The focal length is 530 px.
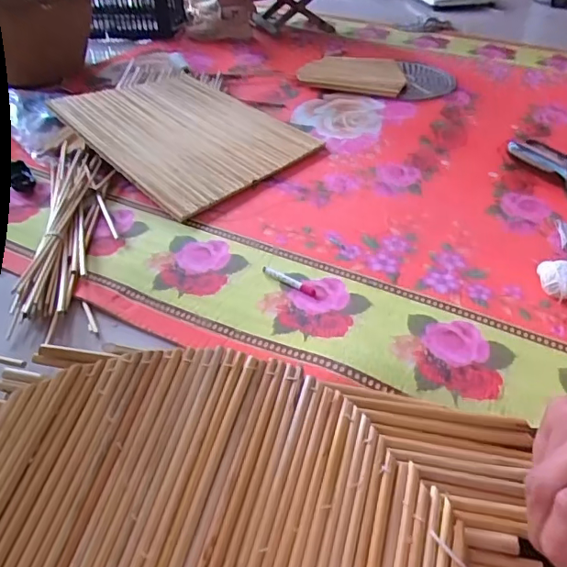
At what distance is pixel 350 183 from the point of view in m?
1.137

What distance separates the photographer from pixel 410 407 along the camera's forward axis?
358 millimetres

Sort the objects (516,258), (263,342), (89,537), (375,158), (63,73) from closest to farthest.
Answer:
(89,537), (263,342), (516,258), (375,158), (63,73)

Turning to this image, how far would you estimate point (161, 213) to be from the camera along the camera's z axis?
1.056 metres

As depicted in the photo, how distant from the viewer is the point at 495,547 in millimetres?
303

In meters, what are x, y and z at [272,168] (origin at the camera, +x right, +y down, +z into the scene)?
(-0.025, -0.256, 1.169)

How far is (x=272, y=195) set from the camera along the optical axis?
110.3cm

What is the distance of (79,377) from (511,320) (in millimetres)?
691

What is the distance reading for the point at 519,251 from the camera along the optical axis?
98.0cm

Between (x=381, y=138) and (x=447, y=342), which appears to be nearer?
(x=447, y=342)

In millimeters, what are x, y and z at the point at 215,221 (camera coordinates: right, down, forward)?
(-135, -123, 1042)

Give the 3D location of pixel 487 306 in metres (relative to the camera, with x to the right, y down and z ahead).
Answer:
(0.333, 0.038, 0.858)

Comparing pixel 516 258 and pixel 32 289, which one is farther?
pixel 516 258

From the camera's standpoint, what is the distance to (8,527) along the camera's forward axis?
307 millimetres

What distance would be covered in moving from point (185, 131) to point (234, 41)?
0.677 meters

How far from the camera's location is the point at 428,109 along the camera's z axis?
1.420 m

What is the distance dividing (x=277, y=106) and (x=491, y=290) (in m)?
0.827

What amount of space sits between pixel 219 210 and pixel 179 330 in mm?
327

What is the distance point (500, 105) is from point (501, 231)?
557 millimetres

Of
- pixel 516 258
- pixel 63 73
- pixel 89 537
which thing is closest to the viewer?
pixel 89 537

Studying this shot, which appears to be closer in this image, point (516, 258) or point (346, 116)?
point (516, 258)

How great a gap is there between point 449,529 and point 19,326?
74.2 cm

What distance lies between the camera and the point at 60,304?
2.745 ft
